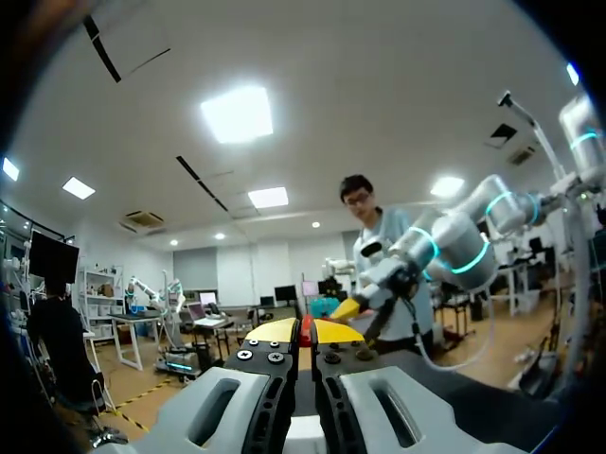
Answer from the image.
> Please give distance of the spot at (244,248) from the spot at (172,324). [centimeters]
287.1
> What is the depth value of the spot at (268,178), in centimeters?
272.7
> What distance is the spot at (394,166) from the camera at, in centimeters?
275.1
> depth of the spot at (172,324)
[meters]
2.048
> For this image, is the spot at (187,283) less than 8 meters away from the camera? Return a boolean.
True
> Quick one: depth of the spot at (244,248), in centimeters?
477.1
